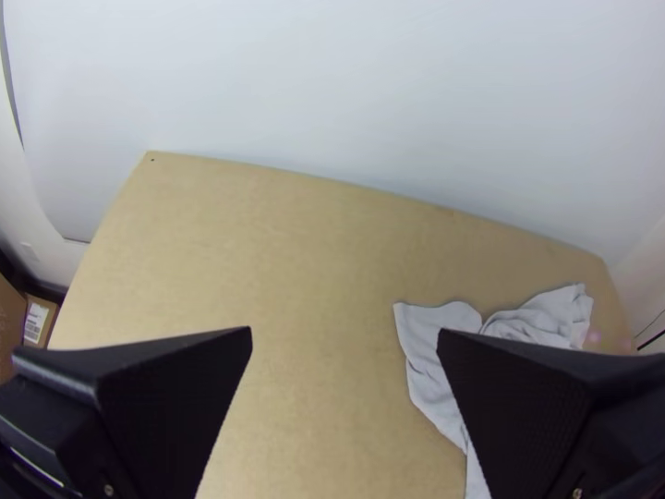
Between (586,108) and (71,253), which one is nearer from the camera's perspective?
(586,108)

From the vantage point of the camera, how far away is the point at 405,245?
1.724 feet

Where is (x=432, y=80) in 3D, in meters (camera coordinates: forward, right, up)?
(0.431, 0.154, 0.265)

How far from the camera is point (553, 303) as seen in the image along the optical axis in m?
0.515

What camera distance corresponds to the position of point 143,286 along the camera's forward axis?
365 mm

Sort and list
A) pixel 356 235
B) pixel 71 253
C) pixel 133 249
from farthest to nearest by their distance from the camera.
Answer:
pixel 71 253, pixel 356 235, pixel 133 249

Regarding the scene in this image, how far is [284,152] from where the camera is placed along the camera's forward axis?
0.548 m

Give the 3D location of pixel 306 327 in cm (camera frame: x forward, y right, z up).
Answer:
(39.5, -3.4, -9.8)

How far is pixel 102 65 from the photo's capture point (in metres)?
0.366

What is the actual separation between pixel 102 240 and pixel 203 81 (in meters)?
0.288

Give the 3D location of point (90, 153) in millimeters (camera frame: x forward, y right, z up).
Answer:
(509, -512, 203)

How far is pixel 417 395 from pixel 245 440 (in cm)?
21.7

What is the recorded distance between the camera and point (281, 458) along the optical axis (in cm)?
28.8

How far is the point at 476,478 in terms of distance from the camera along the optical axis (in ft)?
1.002

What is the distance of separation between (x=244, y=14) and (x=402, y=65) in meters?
0.244

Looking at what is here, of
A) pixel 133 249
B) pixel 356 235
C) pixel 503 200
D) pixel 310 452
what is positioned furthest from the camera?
pixel 503 200

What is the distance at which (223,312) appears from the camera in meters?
0.377

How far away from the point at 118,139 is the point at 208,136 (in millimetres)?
198

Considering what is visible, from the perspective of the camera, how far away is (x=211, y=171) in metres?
0.520

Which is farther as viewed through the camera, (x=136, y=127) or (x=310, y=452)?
(x=136, y=127)

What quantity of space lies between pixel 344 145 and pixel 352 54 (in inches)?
6.63

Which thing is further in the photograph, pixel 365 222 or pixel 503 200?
pixel 503 200

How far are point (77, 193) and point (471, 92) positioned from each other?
0.876 m
